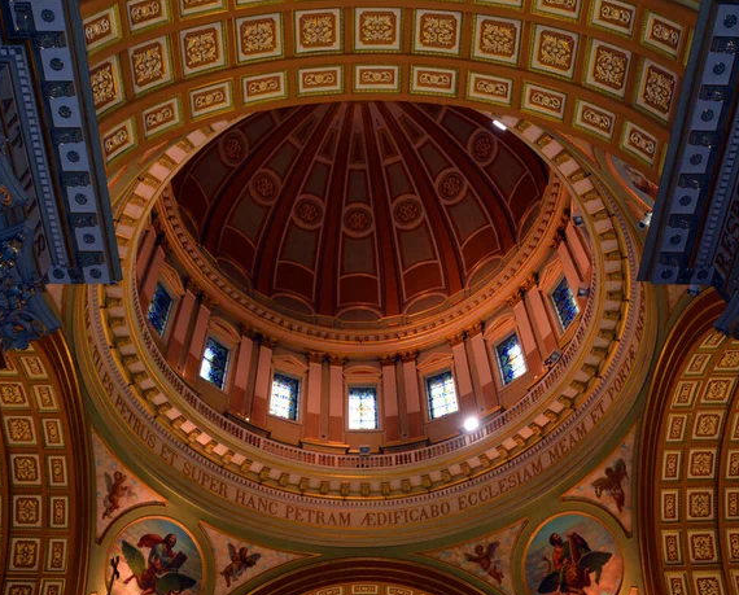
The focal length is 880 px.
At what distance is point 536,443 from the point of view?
22868mm

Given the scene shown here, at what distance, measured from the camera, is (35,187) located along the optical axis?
11552 mm

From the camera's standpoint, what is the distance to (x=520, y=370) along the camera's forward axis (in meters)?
25.7

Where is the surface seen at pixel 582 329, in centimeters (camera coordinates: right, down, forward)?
(544, 83, 2244)

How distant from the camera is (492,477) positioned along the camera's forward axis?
23.2m

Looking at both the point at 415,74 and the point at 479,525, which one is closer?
the point at 415,74

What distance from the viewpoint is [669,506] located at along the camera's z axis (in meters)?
20.9

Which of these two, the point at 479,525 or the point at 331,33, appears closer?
the point at 331,33

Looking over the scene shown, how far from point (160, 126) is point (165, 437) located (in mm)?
9888

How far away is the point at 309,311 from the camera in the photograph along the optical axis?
1240 inches

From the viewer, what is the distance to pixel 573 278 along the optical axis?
79.5ft

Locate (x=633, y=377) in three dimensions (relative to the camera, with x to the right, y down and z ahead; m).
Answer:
(6.19, 1.89, 20.64)

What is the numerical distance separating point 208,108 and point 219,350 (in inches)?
516

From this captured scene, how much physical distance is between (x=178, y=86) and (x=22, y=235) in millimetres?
4367

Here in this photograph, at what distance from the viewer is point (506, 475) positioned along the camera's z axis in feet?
75.4

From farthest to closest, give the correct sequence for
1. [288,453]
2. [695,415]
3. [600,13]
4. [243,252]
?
[243,252] → [288,453] → [695,415] → [600,13]

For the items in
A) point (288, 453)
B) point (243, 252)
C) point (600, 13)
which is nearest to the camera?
point (600, 13)

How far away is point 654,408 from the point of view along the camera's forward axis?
20.1 meters

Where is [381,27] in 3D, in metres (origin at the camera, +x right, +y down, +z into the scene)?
(0.20, -4.45, 14.53)

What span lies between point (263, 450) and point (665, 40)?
51.3 ft

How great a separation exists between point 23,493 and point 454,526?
10.6 meters

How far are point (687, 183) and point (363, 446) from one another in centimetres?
1555

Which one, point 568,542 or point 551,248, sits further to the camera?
point 551,248
